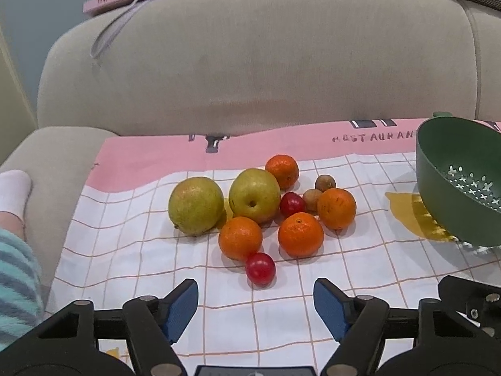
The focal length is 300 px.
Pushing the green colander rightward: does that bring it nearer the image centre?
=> no
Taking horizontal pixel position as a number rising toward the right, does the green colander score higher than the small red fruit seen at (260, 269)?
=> yes
